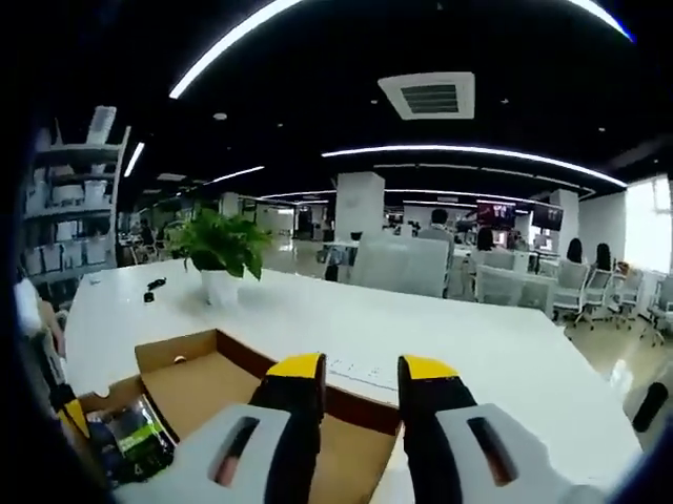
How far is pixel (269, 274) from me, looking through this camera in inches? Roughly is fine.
About 45 in.

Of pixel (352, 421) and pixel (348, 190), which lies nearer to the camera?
Pixel (352, 421).

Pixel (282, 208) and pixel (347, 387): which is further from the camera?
Pixel (282, 208).

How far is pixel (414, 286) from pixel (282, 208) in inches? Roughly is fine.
About 179 in.

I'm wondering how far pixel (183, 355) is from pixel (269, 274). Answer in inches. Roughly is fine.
About 37 in.

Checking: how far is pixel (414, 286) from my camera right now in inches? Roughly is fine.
About 39 in.

